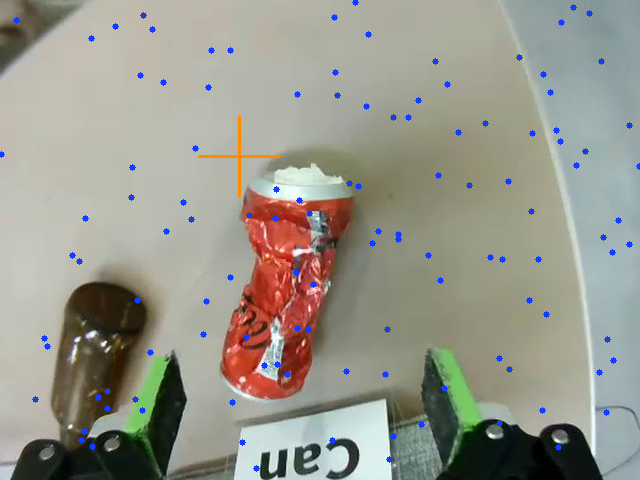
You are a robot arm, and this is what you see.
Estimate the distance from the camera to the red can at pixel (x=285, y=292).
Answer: 22.4 cm
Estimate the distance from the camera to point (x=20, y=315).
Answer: 31.0 cm
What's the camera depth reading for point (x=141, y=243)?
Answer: 27.3 cm
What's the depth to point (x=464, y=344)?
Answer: 26.9 cm
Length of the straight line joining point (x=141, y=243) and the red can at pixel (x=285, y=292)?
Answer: 11.1 cm
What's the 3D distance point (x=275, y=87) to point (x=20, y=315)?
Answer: 27.7 cm
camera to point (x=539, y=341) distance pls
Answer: 26.2 cm
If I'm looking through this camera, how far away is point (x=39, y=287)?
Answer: 29.7 cm
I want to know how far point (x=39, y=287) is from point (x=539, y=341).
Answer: 36.0 cm
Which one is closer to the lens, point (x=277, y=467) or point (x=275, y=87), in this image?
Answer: point (x=275, y=87)
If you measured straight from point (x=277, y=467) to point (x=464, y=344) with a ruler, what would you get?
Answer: 14.8 cm
